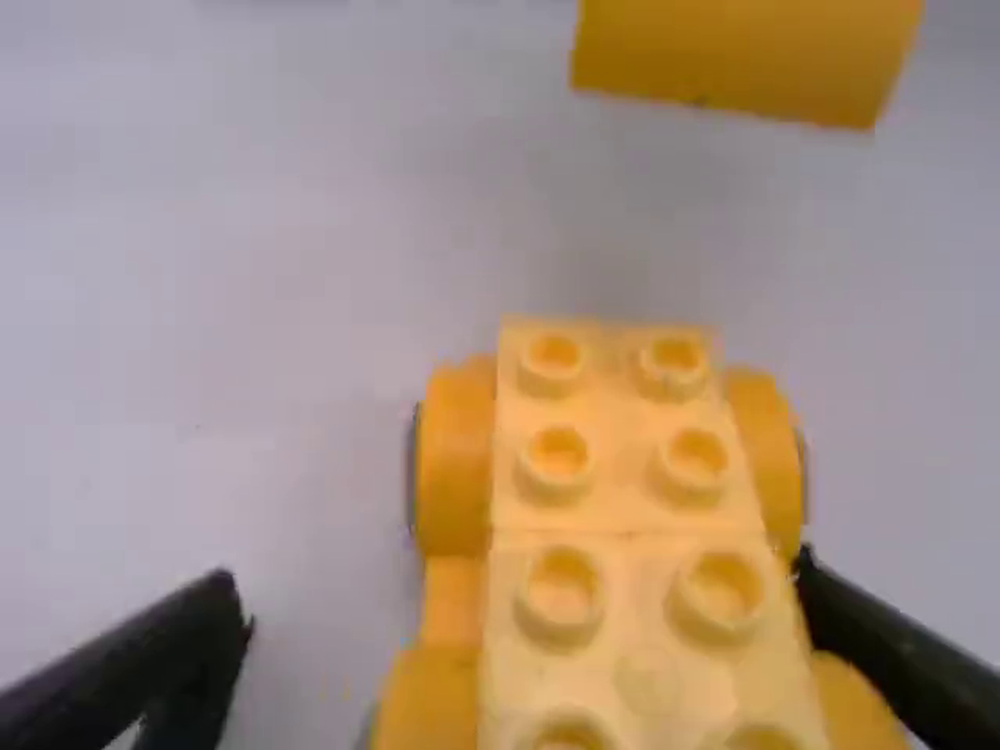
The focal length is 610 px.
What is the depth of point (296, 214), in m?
0.19
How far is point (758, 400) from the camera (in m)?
0.09
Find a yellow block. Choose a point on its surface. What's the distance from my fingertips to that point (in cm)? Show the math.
Where the fingertips would meet: pixel (516, 602), depth ≈ 9.5 cm
Yellow block: pixel (817, 61), depth ≈ 6.8 cm
Forward = object depth − fingertip depth = 6.8 − 9.5 = -2.7 cm
Right of the fingertips ≈ 3.4 cm
Down from the fingertips ≈ -7.1 cm
Straight-line distance = √(forward² + right² + down²) = √((-2.7)² + 3.4² + (-7.1)²) = 8.3 cm
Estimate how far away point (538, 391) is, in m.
0.08
